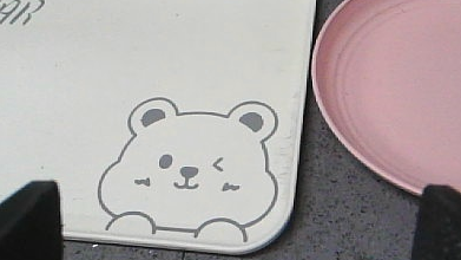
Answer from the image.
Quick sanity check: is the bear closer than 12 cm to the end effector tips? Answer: no
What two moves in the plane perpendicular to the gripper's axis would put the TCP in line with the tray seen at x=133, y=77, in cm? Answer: 7.8 cm left; 8.3 cm down
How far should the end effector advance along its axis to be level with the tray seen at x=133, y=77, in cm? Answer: 30.4 cm
